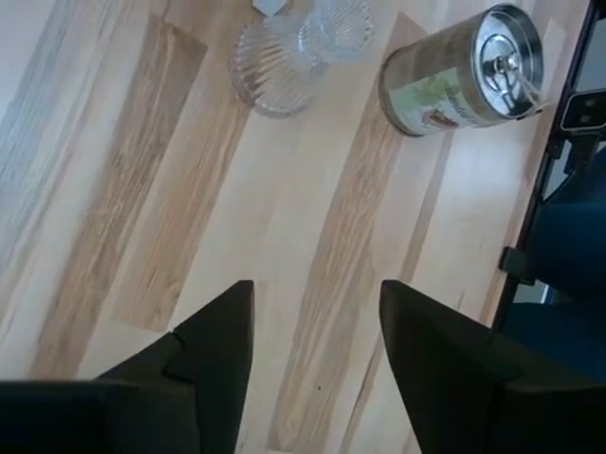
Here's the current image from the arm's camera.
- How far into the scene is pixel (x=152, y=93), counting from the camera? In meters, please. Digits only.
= 0.251
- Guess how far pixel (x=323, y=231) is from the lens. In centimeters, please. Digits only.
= 30.6
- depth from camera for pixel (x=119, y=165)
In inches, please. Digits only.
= 9.5
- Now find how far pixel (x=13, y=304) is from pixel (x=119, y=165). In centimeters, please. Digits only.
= 9.7
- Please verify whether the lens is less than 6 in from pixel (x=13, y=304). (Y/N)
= N
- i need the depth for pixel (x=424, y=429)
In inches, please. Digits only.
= 3.2
